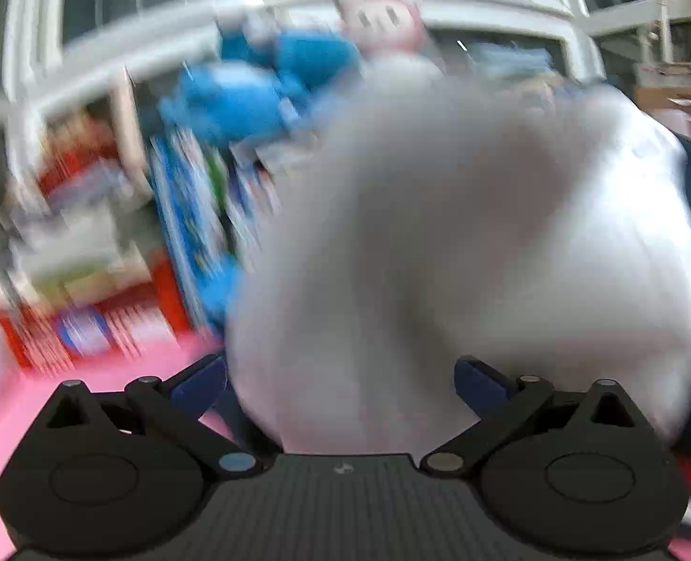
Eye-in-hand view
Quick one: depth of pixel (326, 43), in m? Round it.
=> 0.45 metres
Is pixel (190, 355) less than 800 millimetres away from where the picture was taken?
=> yep
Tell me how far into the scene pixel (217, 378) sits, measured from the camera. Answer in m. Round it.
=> 0.12 metres
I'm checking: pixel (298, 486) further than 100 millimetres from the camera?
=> nope
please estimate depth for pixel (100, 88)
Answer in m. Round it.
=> 0.52 metres
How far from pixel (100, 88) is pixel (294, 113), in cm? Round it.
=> 45 centimetres
